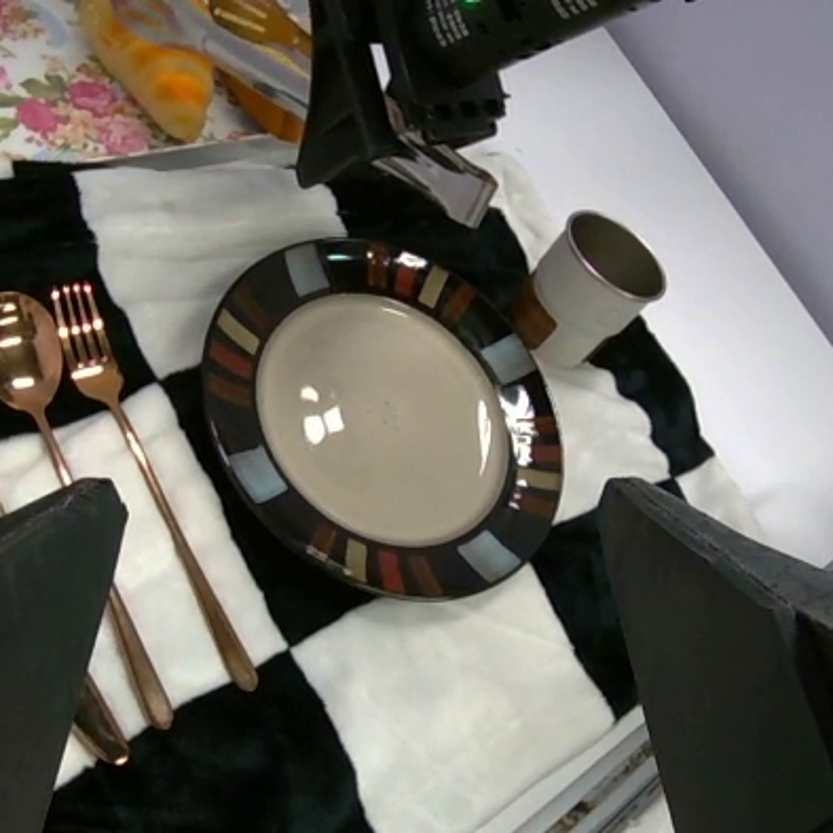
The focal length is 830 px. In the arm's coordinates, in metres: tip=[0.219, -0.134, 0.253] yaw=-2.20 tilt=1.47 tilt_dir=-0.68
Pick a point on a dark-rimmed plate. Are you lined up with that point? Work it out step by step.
Dark-rimmed plate: pixel (521, 457)
Where the gripper would land, going straight down: (102, 734)
Error right in the picture ≈ 0.211 m
Error up in the picture ≈ 0.172 m
Picture right, in the arm's axes = (cos(yaw), sin(yaw)) = (cos(-2.20), sin(-2.20)) = (-0.589, -0.808)
Picture up, in the arm's axes = (-sin(yaw), cos(yaw)) = (0.808, -0.589)
Move = error right × picture right + error up × picture up = 0.211 × (-0.589, -0.808) + 0.172 × (0.808, -0.589) = (0.015, -0.272) m
Goal = tip + move = (0.219, -0.134) + (0.015, -0.272) = (0.234, -0.406) m
Distance to move = √(0.015² + (-0.272)²) = 0.272 m
Lined up (within 0.02 m)? 0.272 ≥ 0.02, so no
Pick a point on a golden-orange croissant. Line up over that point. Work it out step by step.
Golden-orange croissant: pixel (144, 56)
Where the gripper would land, going straight down: (102, 734)
Error right in the picture ≈ -0.047 m, ignoring height (the point only appears right of the landing spot because of the viewpoint)
Error up in the picture ≈ 0.375 m
Picture right, in the arm's axes = (cos(yaw), sin(yaw)) = (cos(-2.20), sin(-2.20)) = (-0.589, -0.808)
Picture up, in the arm's axes = (-sin(yaw), cos(yaw)) = (0.808, -0.589)
Move = error right × picture right + error up × picture up = -0.047 × (-0.589, -0.808) + 0.375 × (0.808, -0.589) = (0.331, -0.183) m
Goal = tip + move = (0.219, -0.134) + (0.331, -0.183) = (0.550, -0.317) m
Distance to move = √(0.331² + (-0.183)²) = 0.378 m
Lined up already (within 0.02 m)? 0.378 ≥ 0.02, so no
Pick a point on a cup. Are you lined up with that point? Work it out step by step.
Cup: pixel (595, 278)
Where the gripper would land, going straight down: (102, 734)
Error right in the picture ≈ 0.230 m
Error up in the picture ≈ 0.268 m
Picture right, in the arm's axes = (cos(yaw), sin(yaw)) = (cos(-2.20), sin(-2.20)) = (-0.589, -0.808)
Picture up, in the arm's axes = (-sin(yaw), cos(yaw)) = (0.808, -0.589)
Move = error right × picture right + error up × picture up = 0.230 × (-0.589, -0.808) + 0.268 × (0.808, -0.589) = (0.081, -0.344) m
Goal = tip + move = (0.219, -0.134) + (0.081, -0.344) = (0.300, -0.478) m
Distance to move = √(0.081² + (-0.344)²) = 0.353 m
Lined up (within 0.02 m)? 0.353 ≥ 0.02, so no
